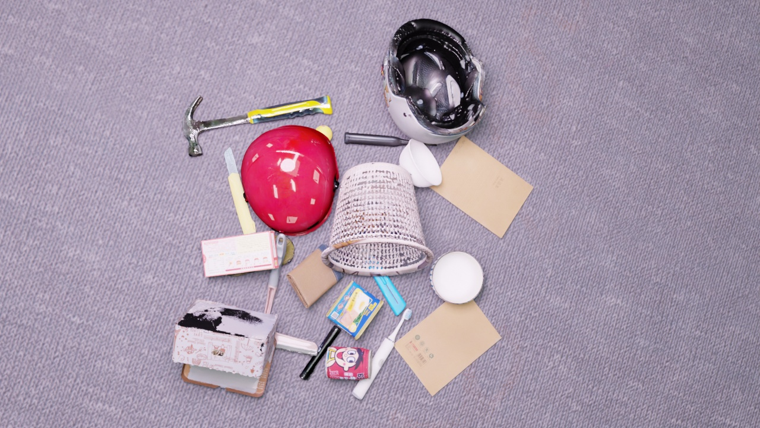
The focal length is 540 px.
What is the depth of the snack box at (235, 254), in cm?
111.9
